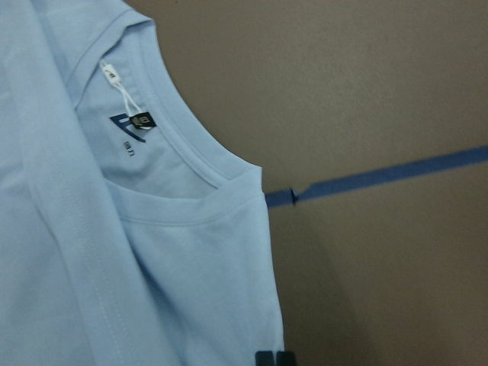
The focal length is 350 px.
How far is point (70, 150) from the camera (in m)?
0.237
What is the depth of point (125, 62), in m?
0.273
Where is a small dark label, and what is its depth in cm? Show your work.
Pixel: (142, 120)
Endpoints: (133, 124), (152, 117)
Size in the image = sqrt((152 - 133)^2 + (124 - 117)^2) = 20 px
Physical size: about 1.4 cm
Distance from the camera = focal length * physical size / size in the image = 350 * 1.4 / 20 = 24.5 cm
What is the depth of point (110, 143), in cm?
25.1
